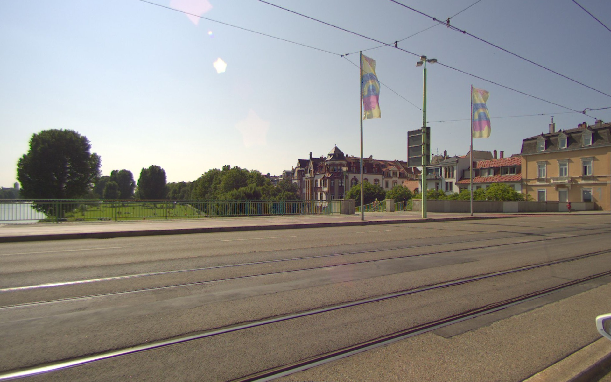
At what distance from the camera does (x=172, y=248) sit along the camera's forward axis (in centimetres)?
872

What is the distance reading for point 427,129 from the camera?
21750mm

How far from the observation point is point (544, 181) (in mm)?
46592

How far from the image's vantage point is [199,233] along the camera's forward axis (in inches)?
486

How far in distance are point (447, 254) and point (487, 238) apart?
4.18 m

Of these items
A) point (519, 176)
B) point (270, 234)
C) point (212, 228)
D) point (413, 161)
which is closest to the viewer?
point (270, 234)

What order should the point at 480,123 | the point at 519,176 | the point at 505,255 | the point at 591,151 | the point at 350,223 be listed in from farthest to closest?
the point at 519,176 → the point at 591,151 → the point at 480,123 → the point at 350,223 → the point at 505,255

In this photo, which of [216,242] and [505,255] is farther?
[216,242]

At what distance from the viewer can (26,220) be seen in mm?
14817

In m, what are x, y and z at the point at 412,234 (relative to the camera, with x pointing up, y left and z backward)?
(-1.53, -4.02, -11.97)

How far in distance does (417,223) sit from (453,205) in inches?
614

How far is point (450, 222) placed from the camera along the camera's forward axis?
1821 centimetres

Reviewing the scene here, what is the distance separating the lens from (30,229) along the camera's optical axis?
37.9 feet

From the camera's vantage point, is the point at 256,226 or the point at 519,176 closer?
the point at 256,226

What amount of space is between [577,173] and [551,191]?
4.12 metres

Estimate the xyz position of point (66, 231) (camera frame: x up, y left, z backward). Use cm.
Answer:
(-131, 870, -1132)

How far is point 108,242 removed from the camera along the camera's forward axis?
9.81 m

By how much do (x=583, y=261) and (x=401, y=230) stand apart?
682 centimetres

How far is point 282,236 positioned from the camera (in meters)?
11.3

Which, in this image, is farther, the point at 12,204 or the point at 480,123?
the point at 480,123

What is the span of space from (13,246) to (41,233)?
2.12m

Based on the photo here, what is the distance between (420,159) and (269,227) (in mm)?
12428

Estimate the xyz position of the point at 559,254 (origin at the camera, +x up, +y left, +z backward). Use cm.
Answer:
(-146, -625, -779)
